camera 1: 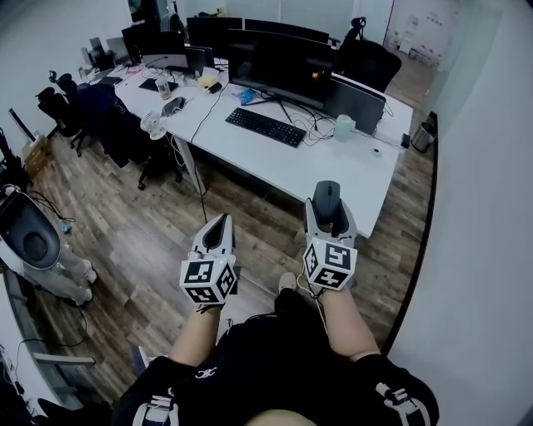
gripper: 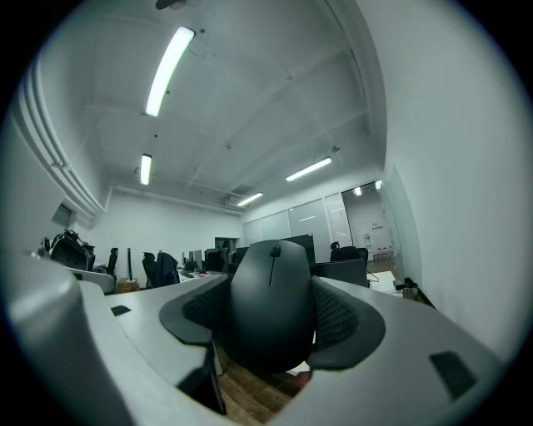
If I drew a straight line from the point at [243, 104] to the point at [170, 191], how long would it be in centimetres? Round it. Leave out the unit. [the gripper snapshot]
448
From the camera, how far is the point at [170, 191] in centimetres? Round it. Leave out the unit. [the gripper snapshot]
448
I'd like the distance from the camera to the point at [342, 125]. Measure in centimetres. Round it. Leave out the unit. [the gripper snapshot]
290
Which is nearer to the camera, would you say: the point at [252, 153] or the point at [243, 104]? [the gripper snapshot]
point at [243, 104]
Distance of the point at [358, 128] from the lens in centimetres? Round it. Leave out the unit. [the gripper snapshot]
296
